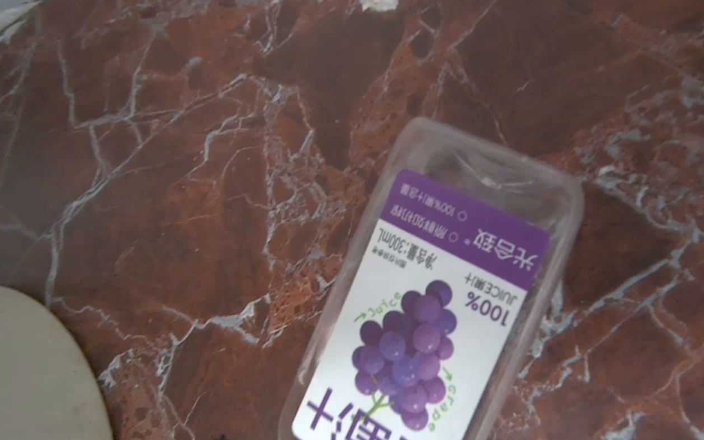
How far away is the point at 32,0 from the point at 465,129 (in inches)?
11.64

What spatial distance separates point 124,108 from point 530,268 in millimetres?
235

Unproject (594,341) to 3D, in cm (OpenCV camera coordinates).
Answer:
(9.2, 4.3, 12.9)

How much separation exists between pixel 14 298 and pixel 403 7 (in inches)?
10.42

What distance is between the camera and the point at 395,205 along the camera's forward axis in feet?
0.424

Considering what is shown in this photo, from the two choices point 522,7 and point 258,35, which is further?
point 258,35

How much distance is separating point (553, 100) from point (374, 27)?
87 mm

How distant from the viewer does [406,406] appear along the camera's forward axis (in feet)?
0.393

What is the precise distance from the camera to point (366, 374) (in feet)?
0.416

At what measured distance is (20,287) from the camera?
263 mm

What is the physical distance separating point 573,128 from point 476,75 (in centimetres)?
4.6

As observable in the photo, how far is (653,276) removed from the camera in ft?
0.403

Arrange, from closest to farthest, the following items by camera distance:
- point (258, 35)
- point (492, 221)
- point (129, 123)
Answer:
1. point (492, 221)
2. point (258, 35)
3. point (129, 123)

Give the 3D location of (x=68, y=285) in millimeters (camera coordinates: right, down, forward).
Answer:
(-159, 36, 246)

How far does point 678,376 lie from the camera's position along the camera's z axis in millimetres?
116

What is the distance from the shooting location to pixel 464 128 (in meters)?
0.159

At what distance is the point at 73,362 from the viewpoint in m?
0.229

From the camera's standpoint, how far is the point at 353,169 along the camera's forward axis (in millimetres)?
179

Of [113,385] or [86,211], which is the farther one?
[86,211]

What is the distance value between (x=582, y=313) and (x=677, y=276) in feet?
0.116

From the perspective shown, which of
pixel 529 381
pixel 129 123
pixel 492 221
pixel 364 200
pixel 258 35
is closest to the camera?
pixel 492 221

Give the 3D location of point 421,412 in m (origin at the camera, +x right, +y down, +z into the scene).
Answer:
(0.023, 0.059, 0.118)
